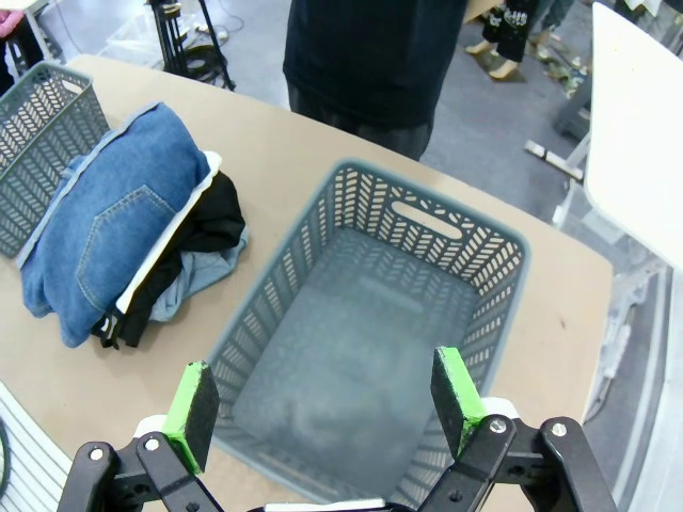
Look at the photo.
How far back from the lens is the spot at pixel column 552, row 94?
approximately 2016 mm
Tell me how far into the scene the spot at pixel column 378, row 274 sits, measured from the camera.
approximately 473 mm
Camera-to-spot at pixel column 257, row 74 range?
approximately 1905 mm
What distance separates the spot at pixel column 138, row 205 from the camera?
approximately 340 mm
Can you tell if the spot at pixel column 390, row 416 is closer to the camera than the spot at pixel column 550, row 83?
yep
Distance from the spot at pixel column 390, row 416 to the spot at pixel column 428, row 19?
approximately 530 mm
